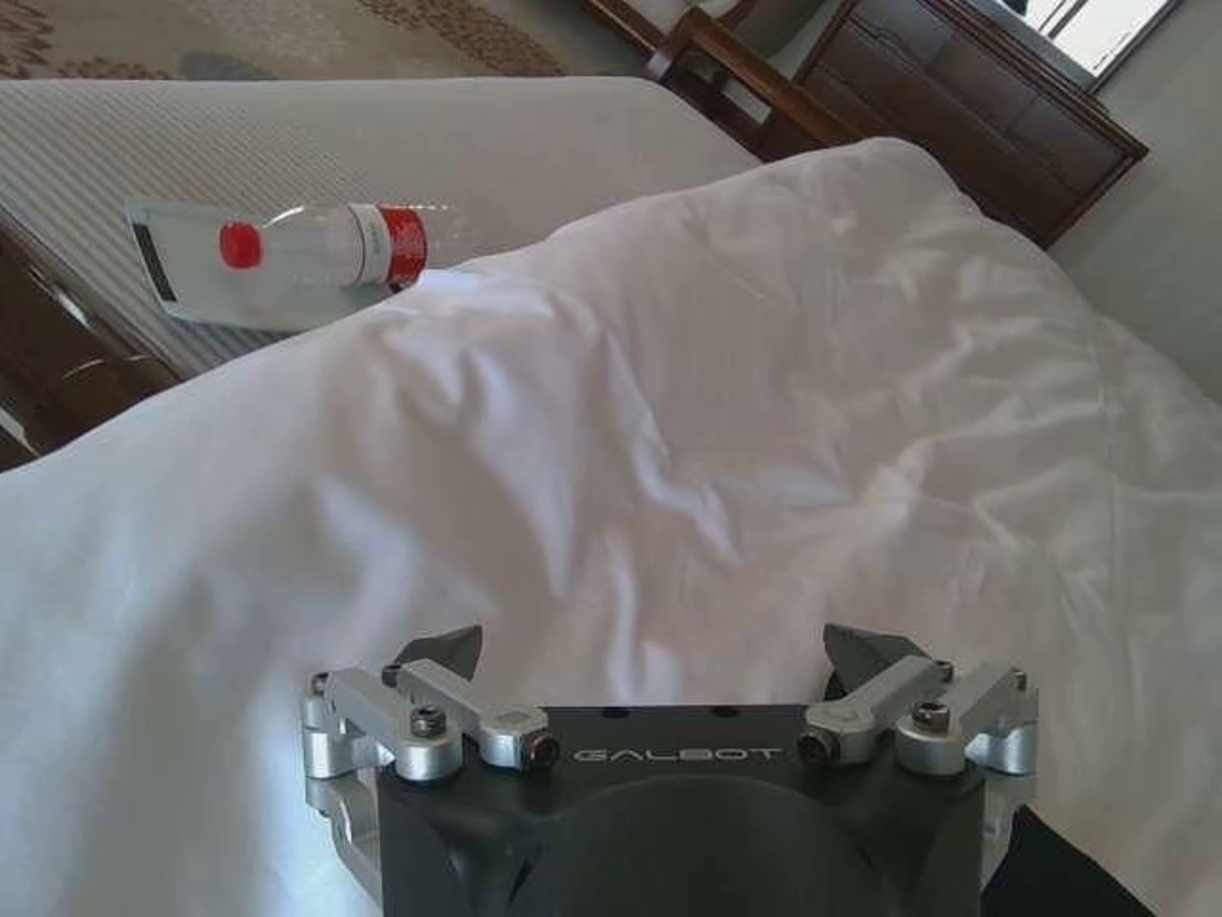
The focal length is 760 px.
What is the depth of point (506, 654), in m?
0.266
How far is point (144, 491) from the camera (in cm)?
21.0
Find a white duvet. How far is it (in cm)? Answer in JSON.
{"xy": [783, 400], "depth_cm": 49.9}
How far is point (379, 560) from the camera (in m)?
0.242
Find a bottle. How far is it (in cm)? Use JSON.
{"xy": [346, 243], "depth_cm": 57.6}
